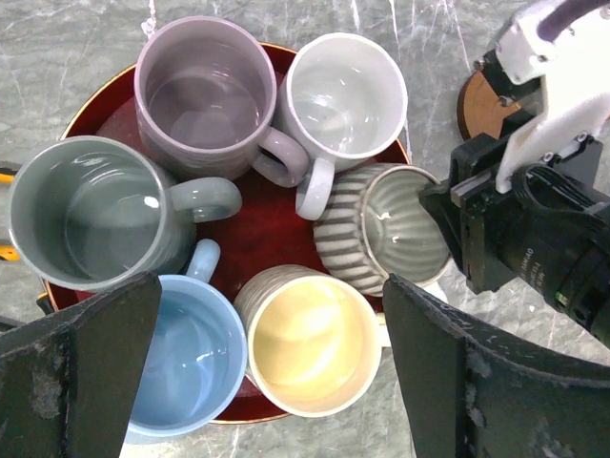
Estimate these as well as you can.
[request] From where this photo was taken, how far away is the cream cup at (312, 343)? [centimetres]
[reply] About 33.7 cm.
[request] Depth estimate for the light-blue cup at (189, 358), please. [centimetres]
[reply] About 31.0 cm.
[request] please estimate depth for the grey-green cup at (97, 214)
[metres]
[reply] About 0.295 m.
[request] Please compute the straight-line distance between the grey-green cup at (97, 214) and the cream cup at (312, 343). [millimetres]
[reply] About 194 mm.
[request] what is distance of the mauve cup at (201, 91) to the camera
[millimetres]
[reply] About 333 mm.
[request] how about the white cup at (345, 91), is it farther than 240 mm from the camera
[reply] Yes.
